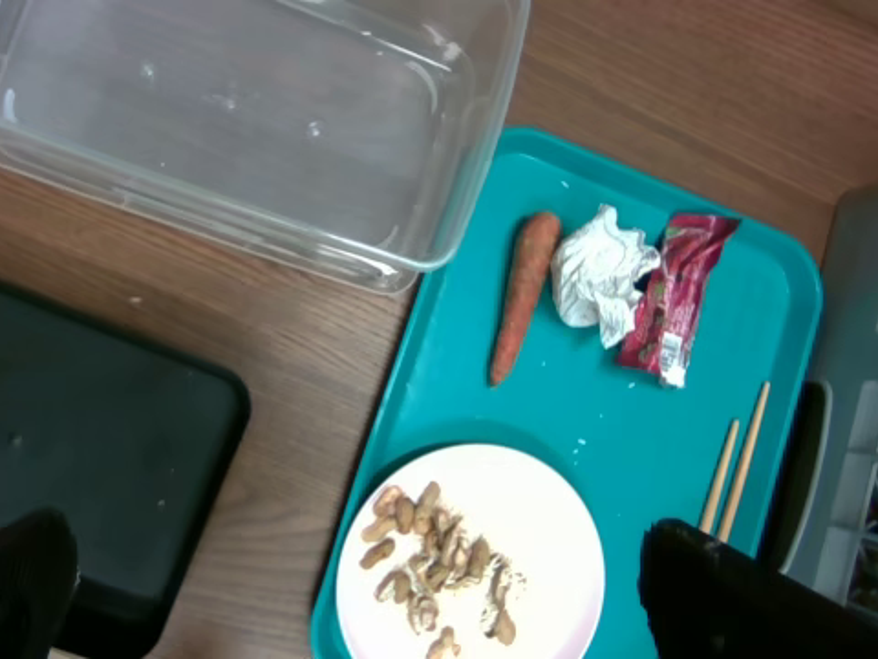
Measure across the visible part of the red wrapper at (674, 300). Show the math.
Actual size ≈ 12.4 cm
Endpoints: (650, 373), (704, 215)
Apparent size = √((704 - 650)² + (373 - 215)²) = 167 px
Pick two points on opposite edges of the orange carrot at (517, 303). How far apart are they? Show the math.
Actual size ≈ 12.6 cm
Endpoints: (493, 386), (545, 212)
Apparent size = √((545 - 493)² + (386 - 212)²) = 182 px
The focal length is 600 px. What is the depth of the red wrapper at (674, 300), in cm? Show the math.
Distance = focal length × actual size / apparent size = 600 × 12.4 / 167 = 44.6 cm
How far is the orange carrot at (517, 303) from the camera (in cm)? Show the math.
Distance = focal length × actual size / apparent size = 600 × 12.6 / 182 = 41.5 cm
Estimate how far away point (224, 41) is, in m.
0.41
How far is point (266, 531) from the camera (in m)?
0.40
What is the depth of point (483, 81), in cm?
37.4
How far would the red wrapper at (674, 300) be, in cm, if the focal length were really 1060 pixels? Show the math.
Distance = focal length × actual size / apparent size = 1060 × 12.4 / 167 = 78.7 cm
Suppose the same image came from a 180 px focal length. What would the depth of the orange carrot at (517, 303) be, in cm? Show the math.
Distance = focal length × actual size / apparent size = 180 × 12.6 / 182 = 12.5 cm
